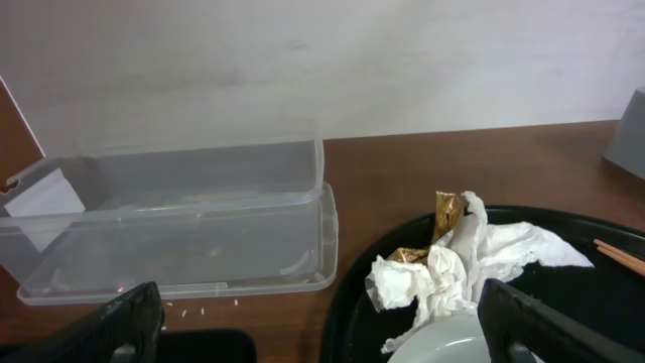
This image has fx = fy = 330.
<question>How far forward until the jaws are level with the round tray at pixel column 573, row 292? Reply in plain English.</question>
<answer>The approach depth from the fingertips to the round tray at pixel column 573, row 292 is about 5.6 inches.</answer>
<question>What is the depth value of the napkins at pixel column 454, row 263? Reply in plain English.</question>
<answer>Measured from the camera, the napkins at pixel column 454, row 263 is 10.9 inches away.</answer>
<question>Give the horizontal offset in the image from the fingertips to the napkins at pixel column 454, row 263. Reply in plain English.</question>
<answer>The lateral offset of the napkins at pixel column 454, row 263 from the gripper fingertips is 4.4 inches right.</answer>
<question>how far left-right is the round tray at pixel column 573, row 292 relative to the hand
Reply in plain English.</question>
<answer>Seen from the wrist camera, the round tray at pixel column 573, row 292 is offset from the fingertips by 8.7 inches right.</answer>
